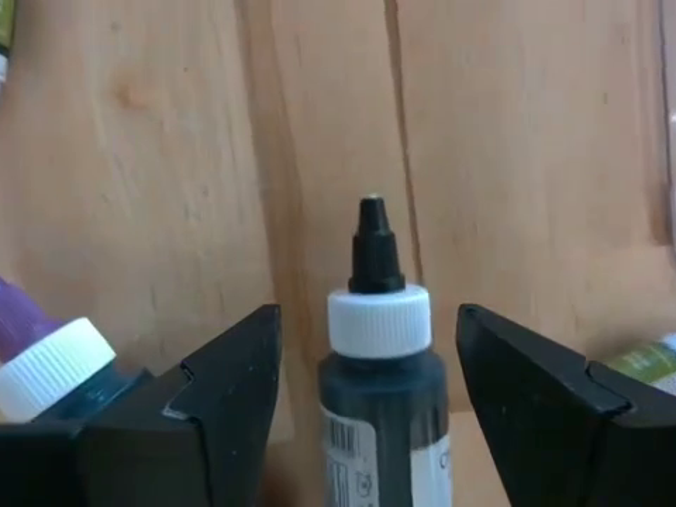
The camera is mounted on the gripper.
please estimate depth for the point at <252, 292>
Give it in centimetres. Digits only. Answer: 13.9
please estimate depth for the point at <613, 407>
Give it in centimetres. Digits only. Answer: 6.0
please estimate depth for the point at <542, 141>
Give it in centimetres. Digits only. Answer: 14.3
